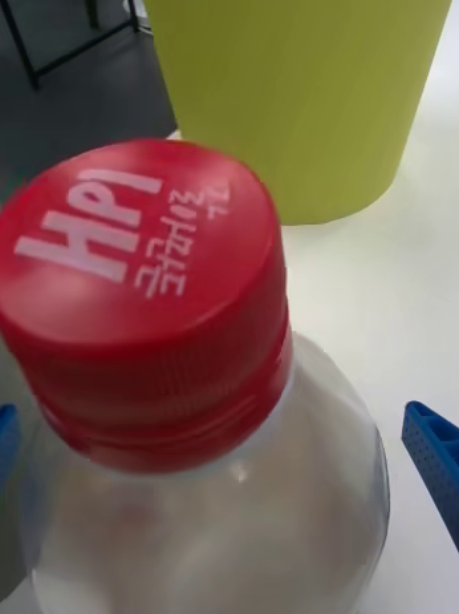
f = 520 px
What depth does the camera see the spot at pixel (108, 48) at (m)? Roughly is fine. -> It's 2.1 metres away.
depth of the spot at pixel (342, 80)
(Unit: m) Roughly is fine. -> 0.3 metres or so.
Which one is closer to the lens, the spot at pixel (1, 24) or the spot at pixel (342, 343), in this image? -> Going with the spot at pixel (342, 343).
What depth does the camera see the spot at pixel (84, 125) at (m)? Roughly is fine. -> It's about 1.8 metres away.
Is distance camera to the spot at pixel (358, 310) smaller than 0.5 metres? Return a boolean. -> True
Compute the depth of the spot at pixel (133, 19) in camera coordinates. (Unit: m) Roughly is fine. -> I'd estimate 2.2 metres.
How far is the spot at pixel (358, 310) from the spot at pixel (1, 24) (m)? Roughly is fine. -> That's roughly 2.8 metres.
